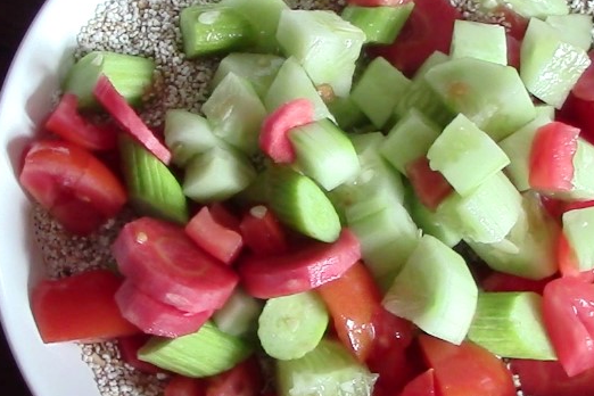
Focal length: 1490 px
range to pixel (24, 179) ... 15.3 inches.
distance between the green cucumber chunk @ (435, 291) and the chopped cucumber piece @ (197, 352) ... 2.5 inches.
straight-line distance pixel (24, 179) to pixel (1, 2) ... 2.9 inches.
